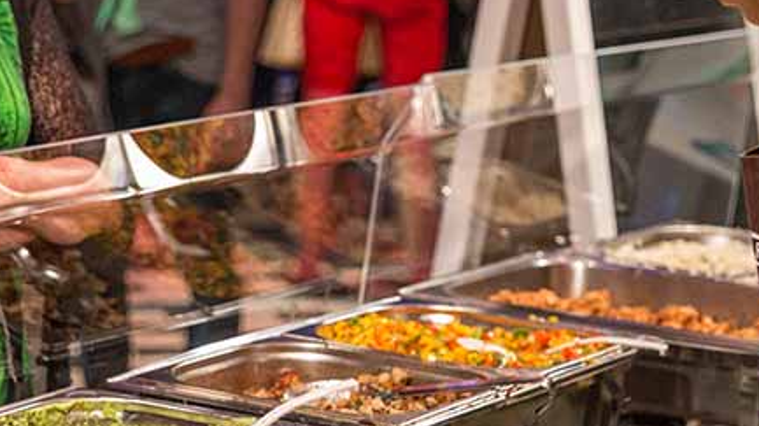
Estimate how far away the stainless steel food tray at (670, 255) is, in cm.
469.5
